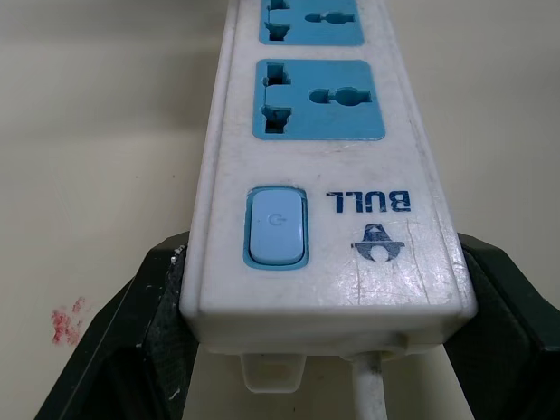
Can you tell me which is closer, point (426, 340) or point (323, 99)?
point (426, 340)

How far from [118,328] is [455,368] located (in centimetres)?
6.8

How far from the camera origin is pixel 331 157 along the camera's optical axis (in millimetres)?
84

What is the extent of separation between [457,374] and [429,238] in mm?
30

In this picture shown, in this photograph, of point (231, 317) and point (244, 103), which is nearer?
point (231, 317)

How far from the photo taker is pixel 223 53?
112 millimetres

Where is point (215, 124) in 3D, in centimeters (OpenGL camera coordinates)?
(-1.7, 2.2, -9.4)

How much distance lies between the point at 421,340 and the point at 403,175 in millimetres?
36

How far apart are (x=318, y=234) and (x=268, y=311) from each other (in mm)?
19

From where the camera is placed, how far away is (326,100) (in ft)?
0.324

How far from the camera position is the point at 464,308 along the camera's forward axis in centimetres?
6.7

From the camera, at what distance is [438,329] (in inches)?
2.76

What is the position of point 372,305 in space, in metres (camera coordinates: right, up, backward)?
(0.017, -0.018, -0.066)

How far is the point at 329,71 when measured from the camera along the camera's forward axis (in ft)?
0.329

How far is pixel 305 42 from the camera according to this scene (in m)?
0.109

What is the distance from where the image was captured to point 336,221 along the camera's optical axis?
75 mm

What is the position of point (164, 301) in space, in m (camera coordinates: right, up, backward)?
(-0.021, -0.017, -0.064)

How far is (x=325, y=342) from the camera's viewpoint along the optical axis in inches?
2.84

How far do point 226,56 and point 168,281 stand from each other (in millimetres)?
76

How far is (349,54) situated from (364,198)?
5.1 centimetres
